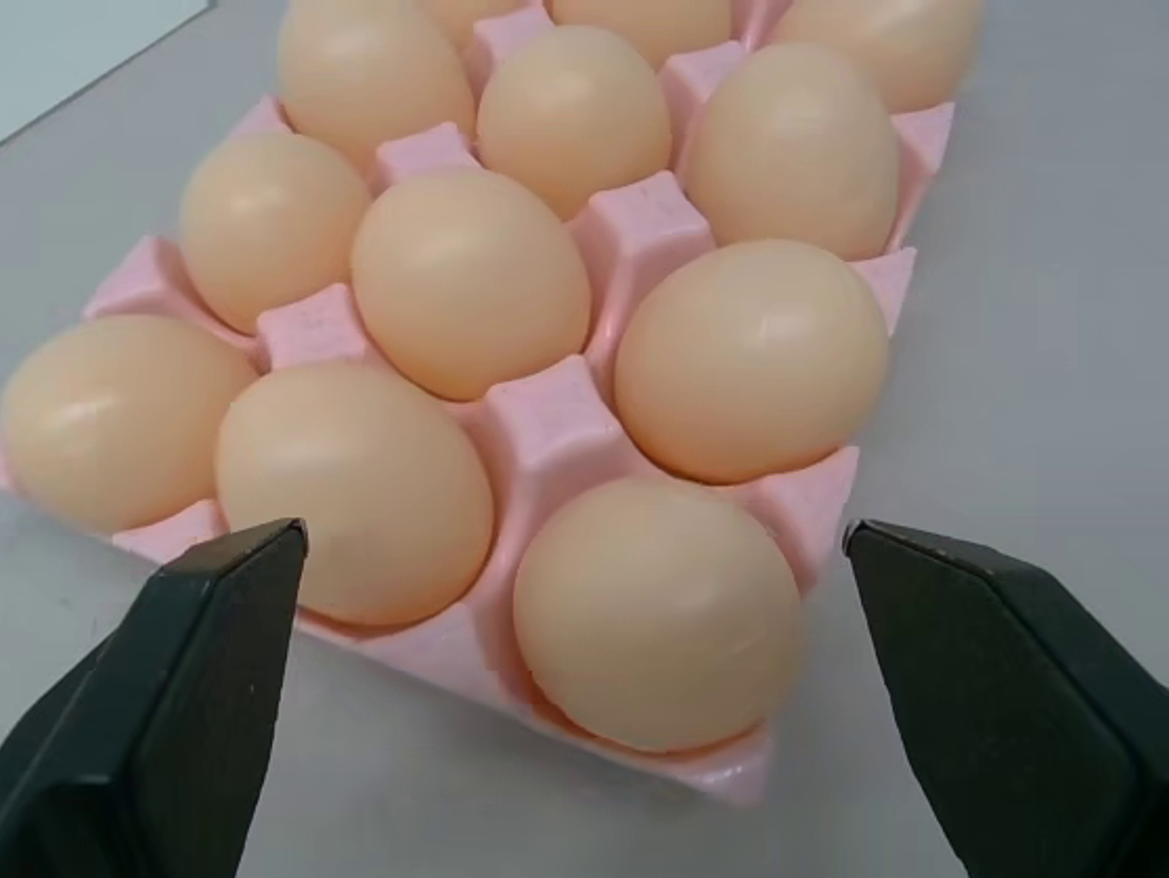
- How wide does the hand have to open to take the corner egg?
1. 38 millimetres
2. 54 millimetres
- 1
